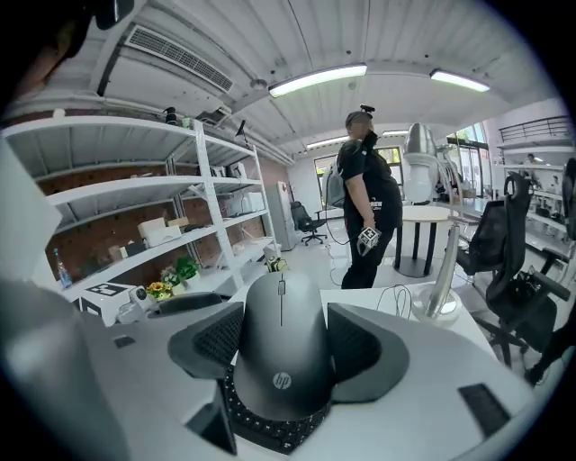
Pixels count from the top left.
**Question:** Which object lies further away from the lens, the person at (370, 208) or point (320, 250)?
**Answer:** Point (320, 250)

